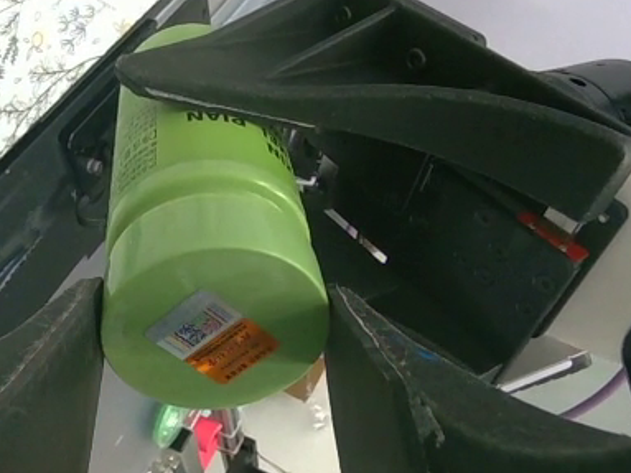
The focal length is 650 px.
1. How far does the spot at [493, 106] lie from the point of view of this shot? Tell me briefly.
Its depth is about 155 millimeters.
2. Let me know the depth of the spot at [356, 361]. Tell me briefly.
Roughly 114 millimeters.
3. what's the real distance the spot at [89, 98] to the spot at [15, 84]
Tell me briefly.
Straight line: 74 millimeters.
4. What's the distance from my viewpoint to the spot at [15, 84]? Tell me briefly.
Around 356 millimeters.
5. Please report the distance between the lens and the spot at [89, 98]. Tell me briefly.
427 millimeters from the camera.
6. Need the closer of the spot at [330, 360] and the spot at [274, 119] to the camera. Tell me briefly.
The spot at [330, 360], I think.
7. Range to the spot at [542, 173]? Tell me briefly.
Around 158 millimeters.
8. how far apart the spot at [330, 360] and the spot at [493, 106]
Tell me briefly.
69 millimeters or so.
